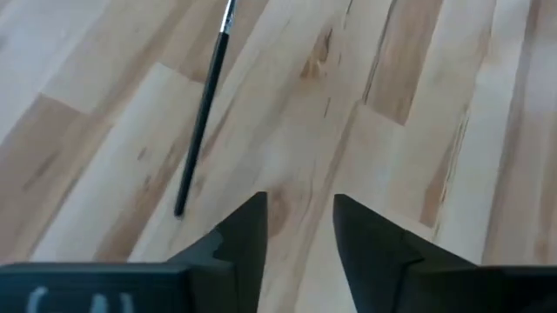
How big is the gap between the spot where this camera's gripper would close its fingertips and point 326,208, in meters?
0.08

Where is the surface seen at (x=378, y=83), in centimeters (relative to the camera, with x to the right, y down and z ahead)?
(7.4, -5.8, 21.4)

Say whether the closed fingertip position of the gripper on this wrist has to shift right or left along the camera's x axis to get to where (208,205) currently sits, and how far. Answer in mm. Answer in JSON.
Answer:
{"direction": "left", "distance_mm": 53}

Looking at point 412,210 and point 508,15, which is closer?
point 412,210

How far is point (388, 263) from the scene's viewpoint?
0.07 meters

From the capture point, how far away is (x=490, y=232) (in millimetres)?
209

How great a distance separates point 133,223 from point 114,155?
41 mm

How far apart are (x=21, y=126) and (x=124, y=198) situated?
0.224 ft

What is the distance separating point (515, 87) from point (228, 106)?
252 mm

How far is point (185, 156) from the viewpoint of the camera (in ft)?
0.56

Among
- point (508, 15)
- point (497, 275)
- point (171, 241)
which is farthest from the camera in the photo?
point (508, 15)

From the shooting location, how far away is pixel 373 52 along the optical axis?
0.22 meters

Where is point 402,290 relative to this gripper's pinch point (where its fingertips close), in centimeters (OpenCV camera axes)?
(1.6, 0.9, -4.9)

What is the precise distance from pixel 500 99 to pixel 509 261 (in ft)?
0.43

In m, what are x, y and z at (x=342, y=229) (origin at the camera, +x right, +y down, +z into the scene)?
(0.021, 0.023, 0.094)

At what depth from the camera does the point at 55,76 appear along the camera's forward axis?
0.537 feet

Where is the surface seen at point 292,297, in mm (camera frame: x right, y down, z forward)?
(7, 83, 168)

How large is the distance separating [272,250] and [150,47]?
150 mm

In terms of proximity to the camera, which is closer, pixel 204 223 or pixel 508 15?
pixel 204 223

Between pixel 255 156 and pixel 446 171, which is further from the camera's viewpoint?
pixel 446 171

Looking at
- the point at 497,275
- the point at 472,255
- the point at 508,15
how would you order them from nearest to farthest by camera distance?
the point at 497,275 → the point at 472,255 → the point at 508,15

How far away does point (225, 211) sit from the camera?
6.69 inches

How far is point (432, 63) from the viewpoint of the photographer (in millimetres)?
230

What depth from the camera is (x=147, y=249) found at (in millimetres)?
156

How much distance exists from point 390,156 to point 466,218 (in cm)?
7.4

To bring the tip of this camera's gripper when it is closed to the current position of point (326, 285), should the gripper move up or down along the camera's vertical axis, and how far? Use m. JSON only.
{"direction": "down", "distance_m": 0.059}

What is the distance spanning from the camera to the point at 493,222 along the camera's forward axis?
0.21 meters
